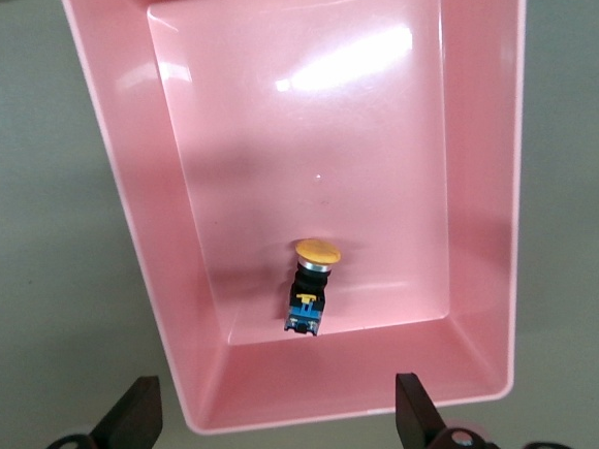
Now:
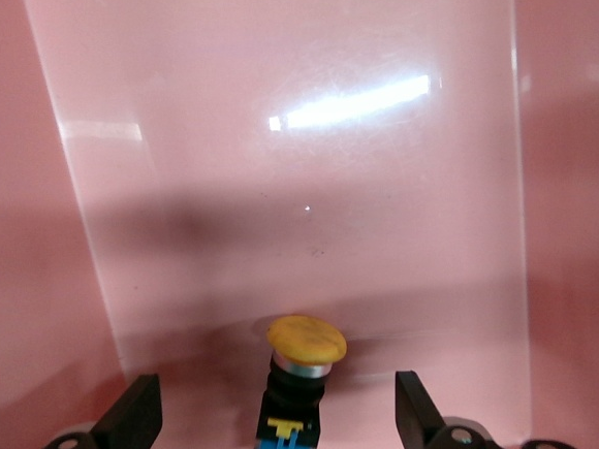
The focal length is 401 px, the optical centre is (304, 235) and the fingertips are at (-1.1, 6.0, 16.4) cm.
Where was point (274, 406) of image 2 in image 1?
[299, 288]
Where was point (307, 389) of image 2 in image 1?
[318, 278]
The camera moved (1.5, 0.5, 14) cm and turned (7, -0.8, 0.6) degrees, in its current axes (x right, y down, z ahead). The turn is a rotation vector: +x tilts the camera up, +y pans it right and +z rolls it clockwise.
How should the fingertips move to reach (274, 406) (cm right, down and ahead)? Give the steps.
Same point in image 1: (299, 288)
Lens distortion: small
With the camera's turn undone = (299, 288) rotated by (-7, 0.8, -0.6) degrees = (305, 339)
Shift in y = 339 - 406 = -67 px
Pixels from centre = 339 - 235 = 104 px
Depth = (focal length × move down - pixels from centre × move ahead) / shift = (401 × 0.5 - 104 × 14) / (-67) = (200.5 - 1456) / (-67) = -1255.5 / (-67) = 18.7 cm
Right of the camera = (x - centre x) × depth / focal length = (274 - 304) × 18.7 / 401 = -1.4 cm
Down from the camera = (y - centre y) × depth / focal length = (406 - 235) × 18.7 / 401 = 8.0 cm
Offset = (right, down, depth) - fingertips = (-1.4, 8.0, 18.7) - (-1.1, 6.0, 16.4) = (-0.3, 2.0, 2.3) cm
Between the fingers? no
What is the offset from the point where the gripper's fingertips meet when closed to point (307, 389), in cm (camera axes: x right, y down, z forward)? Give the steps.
Same point in image 1: (318, 278)
Lens distortion: small
With the camera's turn undone = (318, 278) rotated by (-7, 0.8, -0.6) degrees = (325, 328)
Shift in y = 328 - 389 = -61 px
Pixels from centre = 328 - 235 = 93 px
Depth = (focal length × move down - pixels from centre × move ahead) / shift = (401 × 0.5 - 93 × 14) / (-61) = (200.5 - 1302) / (-61) = -1101.5 / (-61) = 18.1 cm
Right of the camera = (x - centre x) × depth / focal length = (307 - 304) × 18.1 / 401 = 0.1 cm
Down from the camera = (y - centre y) × depth / focal length = (389 - 235) × 18.1 / 401 = 7.0 cm
Offset = (right, down, depth) - fingertips = (0.1, 7.0, 18.1) - (-1.1, 6.0, 16.4) = (1.2, 1.0, 1.7) cm
Between the fingers? maybe
